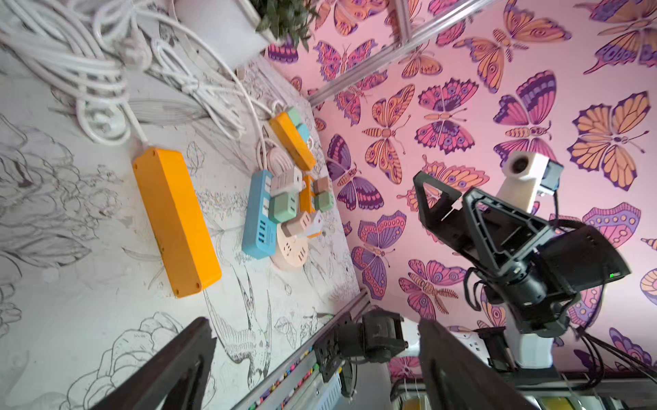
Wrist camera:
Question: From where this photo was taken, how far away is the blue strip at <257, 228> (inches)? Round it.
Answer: Approx. 15 inches.

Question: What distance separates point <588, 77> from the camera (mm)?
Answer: Approx. 596 millimetres.

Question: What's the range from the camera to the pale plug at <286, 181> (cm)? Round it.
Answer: Approx. 42 centimetres.

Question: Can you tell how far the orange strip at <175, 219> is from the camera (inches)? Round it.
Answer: Approx. 10 inches.

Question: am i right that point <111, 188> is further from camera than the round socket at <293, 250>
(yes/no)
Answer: No.

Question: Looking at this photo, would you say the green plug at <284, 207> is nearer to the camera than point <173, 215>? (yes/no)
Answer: No.

